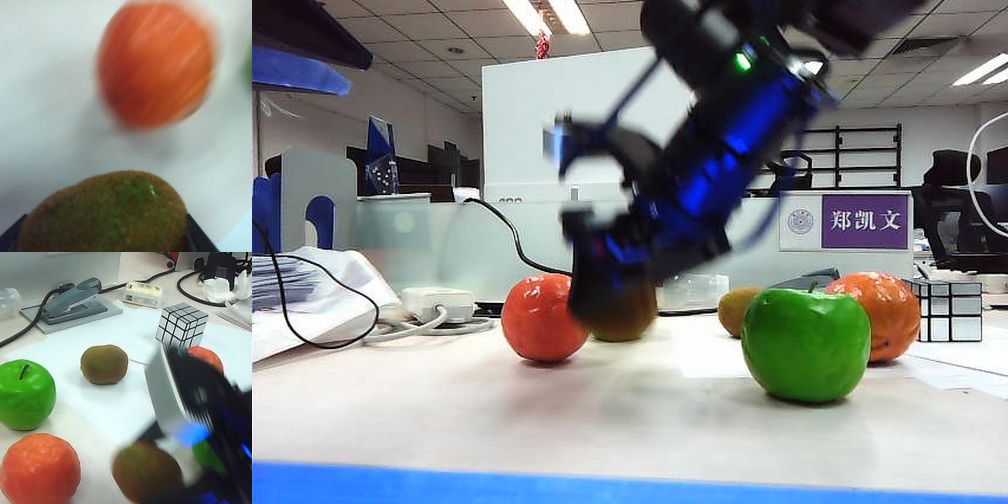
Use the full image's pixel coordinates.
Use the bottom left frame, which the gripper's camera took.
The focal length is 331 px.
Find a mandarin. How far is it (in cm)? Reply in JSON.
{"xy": [39, 473], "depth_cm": 28.8}
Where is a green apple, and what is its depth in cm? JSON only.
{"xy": [20, 394], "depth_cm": 36.3}
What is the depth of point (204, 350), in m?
0.462
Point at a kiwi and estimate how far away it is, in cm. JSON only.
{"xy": [105, 364], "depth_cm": 46.4}
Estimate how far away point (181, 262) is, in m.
0.871
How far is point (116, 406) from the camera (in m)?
0.463
